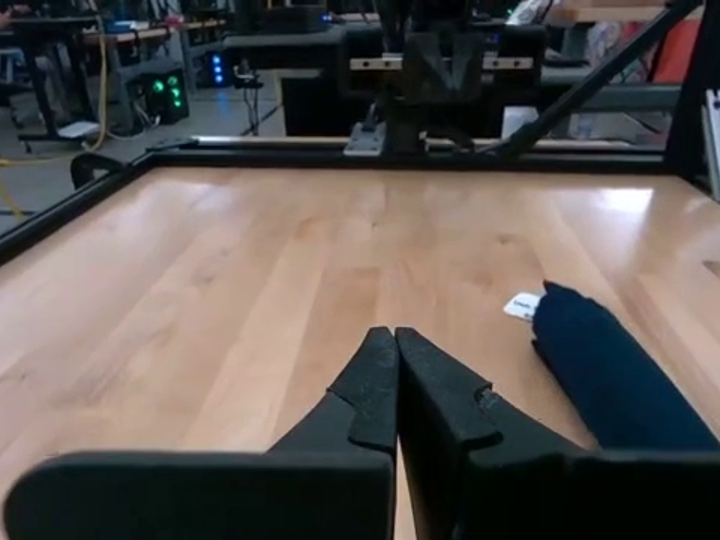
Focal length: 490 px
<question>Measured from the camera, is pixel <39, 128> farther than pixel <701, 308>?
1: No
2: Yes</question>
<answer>2</answer>
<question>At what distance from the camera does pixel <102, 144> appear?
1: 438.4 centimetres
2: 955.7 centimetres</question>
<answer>1</answer>
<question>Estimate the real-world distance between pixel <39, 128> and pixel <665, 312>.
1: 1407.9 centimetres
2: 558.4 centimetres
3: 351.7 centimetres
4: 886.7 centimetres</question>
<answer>2</answer>
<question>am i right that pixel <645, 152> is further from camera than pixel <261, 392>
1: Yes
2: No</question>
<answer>1</answer>
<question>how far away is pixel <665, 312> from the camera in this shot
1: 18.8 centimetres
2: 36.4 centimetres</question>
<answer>2</answer>
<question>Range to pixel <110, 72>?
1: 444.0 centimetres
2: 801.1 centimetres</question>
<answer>1</answer>
